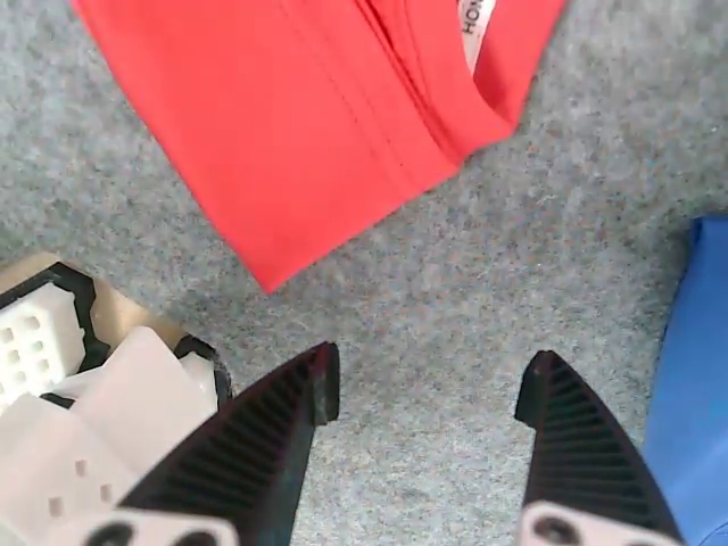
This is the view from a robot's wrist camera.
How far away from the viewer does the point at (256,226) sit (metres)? Around 0.18 m
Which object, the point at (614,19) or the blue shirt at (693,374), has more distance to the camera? The blue shirt at (693,374)
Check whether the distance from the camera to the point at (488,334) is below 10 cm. No
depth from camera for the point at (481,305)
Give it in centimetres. Around 19 cm
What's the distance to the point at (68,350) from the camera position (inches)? Around 7 in
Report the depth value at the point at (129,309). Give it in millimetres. Around 195 mm
